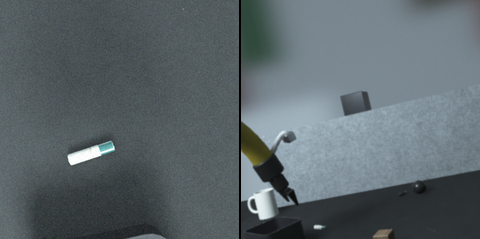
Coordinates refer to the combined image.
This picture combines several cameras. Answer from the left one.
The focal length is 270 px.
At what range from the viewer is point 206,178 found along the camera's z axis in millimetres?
250

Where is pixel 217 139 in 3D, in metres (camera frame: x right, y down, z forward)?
(0.099, 0.020, 0.260)

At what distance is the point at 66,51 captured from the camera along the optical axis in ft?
0.949

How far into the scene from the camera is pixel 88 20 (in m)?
0.300

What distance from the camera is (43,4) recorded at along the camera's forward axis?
1.015ft

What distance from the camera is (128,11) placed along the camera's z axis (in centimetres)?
30.2

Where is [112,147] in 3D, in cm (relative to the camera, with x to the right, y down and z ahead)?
(-0.6, 2.6, 25.0)

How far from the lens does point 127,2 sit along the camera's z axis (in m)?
0.306

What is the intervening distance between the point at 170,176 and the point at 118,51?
5.58 inches

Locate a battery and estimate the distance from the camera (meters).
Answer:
(91, 152), 0.249 meters

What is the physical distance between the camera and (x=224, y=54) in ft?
0.936

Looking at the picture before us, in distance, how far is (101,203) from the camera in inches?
9.70
